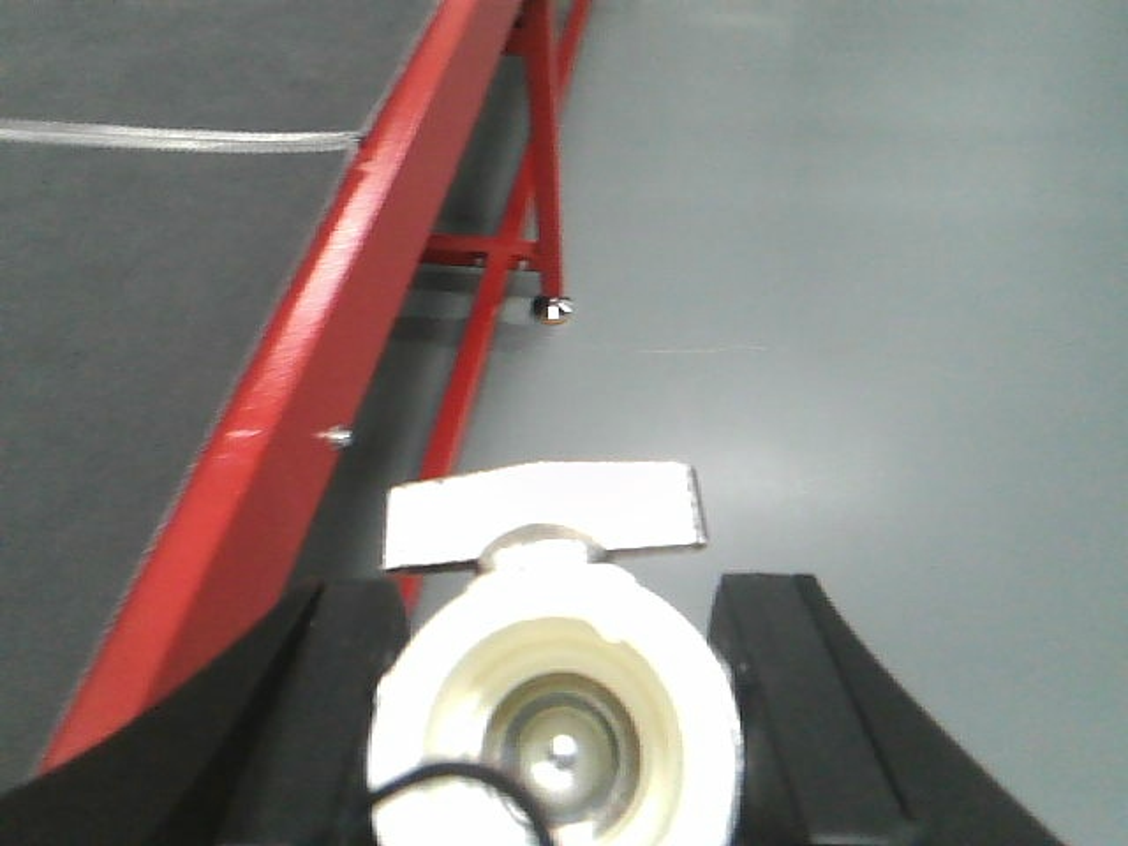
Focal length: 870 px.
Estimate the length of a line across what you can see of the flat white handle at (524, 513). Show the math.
Physical size ≈ 8.3 cm
Edges: (386, 525), (699, 498)
Apparent size = √((699 − 386)² + (525 − 498)²) = 314 px
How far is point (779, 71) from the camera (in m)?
2.18
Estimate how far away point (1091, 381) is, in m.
1.46
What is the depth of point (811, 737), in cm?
8.8
